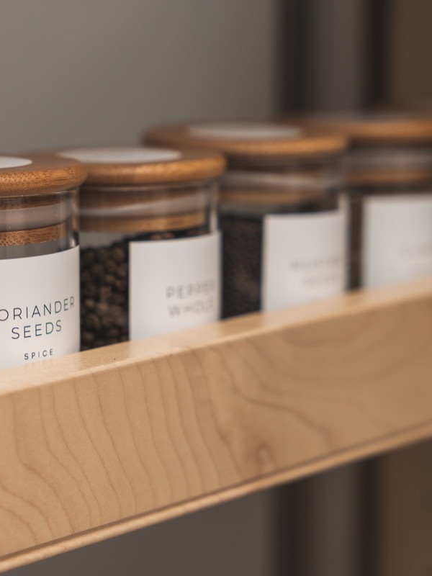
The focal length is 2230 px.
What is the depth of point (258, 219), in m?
0.682
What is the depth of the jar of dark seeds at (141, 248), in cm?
63.9
